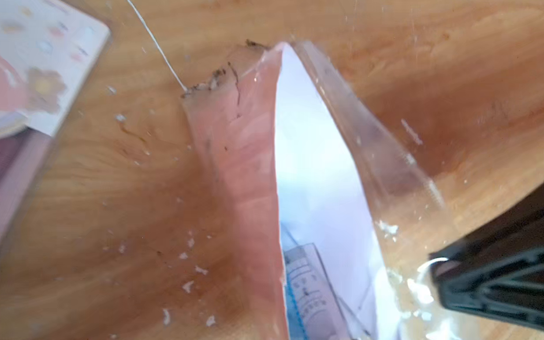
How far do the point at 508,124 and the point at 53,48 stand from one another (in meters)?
0.388

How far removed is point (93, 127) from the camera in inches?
7.10

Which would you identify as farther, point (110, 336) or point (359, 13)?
point (359, 13)

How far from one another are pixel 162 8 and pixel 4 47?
0.094 meters

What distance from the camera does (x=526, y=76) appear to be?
0.337 metres

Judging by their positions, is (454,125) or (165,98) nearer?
(165,98)

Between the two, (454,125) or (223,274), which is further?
(454,125)

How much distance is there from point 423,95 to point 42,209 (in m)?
0.295

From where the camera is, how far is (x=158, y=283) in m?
0.163

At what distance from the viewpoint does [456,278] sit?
10.5 centimetres

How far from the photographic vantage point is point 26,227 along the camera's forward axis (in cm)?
15.4

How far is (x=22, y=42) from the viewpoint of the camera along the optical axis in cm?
18.1

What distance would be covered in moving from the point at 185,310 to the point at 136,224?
0.174ft

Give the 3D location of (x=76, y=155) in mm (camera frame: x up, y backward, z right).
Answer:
(7, -173, -108)

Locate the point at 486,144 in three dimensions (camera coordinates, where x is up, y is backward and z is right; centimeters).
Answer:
(2.2, -27.9, 20.7)

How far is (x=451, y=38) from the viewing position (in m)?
0.314

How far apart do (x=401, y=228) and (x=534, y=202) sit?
0.398 feet

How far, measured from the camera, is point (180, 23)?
221 mm

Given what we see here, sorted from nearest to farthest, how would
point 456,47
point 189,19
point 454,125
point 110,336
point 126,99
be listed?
point 110,336 → point 126,99 → point 189,19 → point 454,125 → point 456,47

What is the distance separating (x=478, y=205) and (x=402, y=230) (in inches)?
3.56

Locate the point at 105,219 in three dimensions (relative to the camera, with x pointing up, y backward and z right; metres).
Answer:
(-0.026, -0.166, -0.091)

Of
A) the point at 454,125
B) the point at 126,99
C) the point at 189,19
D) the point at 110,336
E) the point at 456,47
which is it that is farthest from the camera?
the point at 456,47

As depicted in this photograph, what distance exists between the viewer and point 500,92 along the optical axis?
12.25 inches
